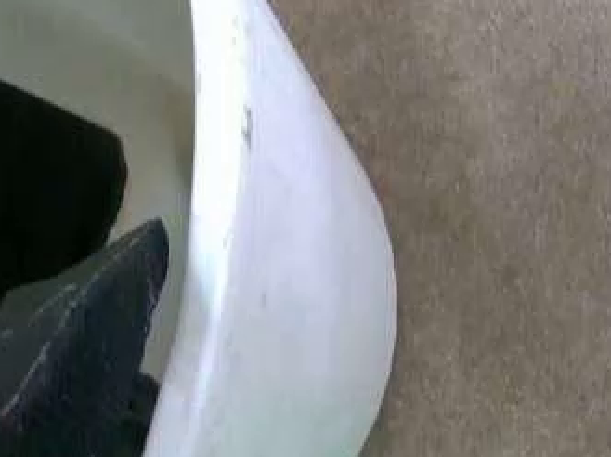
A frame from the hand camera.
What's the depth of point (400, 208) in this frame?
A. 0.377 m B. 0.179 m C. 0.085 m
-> A.
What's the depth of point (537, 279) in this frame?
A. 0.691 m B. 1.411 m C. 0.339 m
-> C.
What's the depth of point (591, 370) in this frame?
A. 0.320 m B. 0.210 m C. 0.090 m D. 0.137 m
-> A.
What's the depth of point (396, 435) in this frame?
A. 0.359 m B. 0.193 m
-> A.
